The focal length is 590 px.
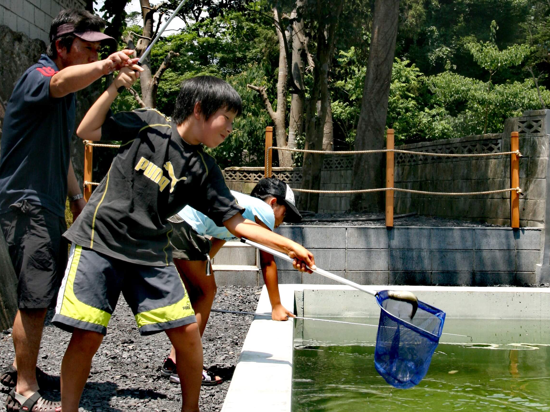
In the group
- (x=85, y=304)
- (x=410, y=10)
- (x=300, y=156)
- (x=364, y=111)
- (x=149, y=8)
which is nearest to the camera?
(x=85, y=304)

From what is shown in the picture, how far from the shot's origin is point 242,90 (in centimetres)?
2037

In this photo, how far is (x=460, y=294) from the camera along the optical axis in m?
5.52

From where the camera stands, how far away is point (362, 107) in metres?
10.8

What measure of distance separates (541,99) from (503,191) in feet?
37.1

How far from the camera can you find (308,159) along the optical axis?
1263cm

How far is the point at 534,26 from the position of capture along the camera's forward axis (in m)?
26.3

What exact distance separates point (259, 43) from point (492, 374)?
2086 cm

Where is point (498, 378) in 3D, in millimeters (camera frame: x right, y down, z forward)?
(1494, 1151, 3918)

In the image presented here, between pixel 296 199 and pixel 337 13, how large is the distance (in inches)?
163

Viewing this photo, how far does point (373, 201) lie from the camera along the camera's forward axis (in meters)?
10.5

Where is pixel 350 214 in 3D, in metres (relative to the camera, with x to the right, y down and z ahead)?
(1.32, 0.14, 10.23)

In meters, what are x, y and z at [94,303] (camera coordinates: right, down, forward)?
(-0.70, 0.38, 2.29)

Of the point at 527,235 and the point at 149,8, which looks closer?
the point at 527,235

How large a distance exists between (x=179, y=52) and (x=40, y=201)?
2456 centimetres

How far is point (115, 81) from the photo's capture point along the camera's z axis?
2.40 meters

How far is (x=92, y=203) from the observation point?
241 centimetres

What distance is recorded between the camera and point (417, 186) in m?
10.8

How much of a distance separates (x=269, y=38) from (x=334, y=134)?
23.4 ft

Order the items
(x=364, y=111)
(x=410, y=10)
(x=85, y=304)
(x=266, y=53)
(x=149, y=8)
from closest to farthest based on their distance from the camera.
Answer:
(x=85, y=304), (x=364, y=111), (x=149, y=8), (x=266, y=53), (x=410, y=10)

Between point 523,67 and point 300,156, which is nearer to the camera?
point 300,156

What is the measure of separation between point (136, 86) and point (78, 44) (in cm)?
2422

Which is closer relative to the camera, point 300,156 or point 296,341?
point 296,341
